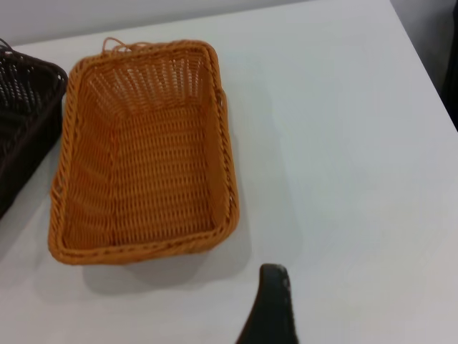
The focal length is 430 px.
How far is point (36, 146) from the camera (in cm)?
57.4
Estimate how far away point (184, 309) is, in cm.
47.2
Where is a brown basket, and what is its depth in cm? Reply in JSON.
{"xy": [143, 158], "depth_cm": 58.5}
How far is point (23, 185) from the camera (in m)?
0.587
